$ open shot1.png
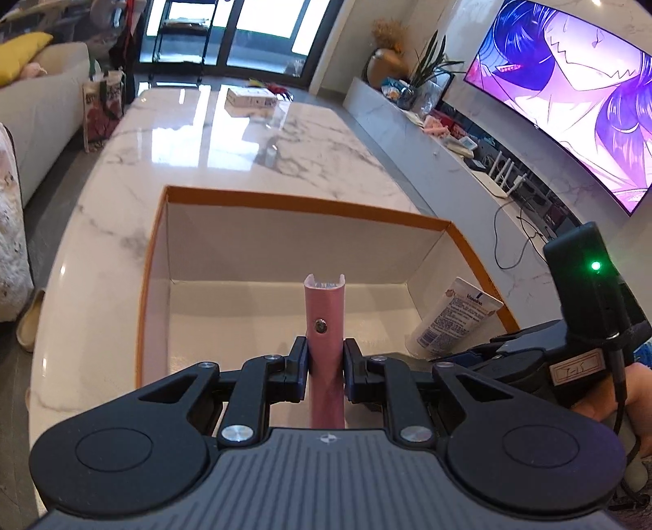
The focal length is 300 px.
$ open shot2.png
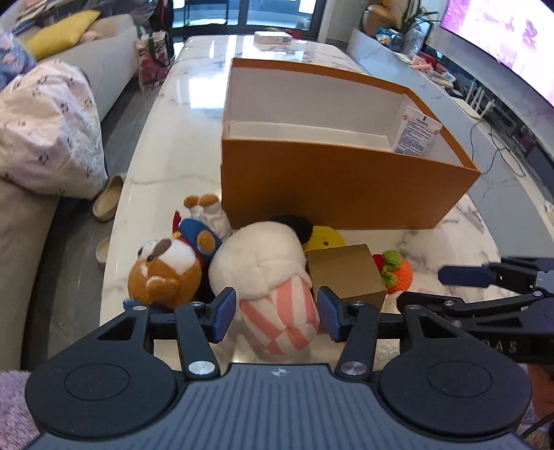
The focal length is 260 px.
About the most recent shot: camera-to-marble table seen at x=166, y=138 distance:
38 cm
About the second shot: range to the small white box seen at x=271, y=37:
73 cm
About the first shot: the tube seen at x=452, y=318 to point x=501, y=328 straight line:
5 cm
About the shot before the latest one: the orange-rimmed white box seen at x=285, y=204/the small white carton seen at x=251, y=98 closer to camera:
the orange-rimmed white box
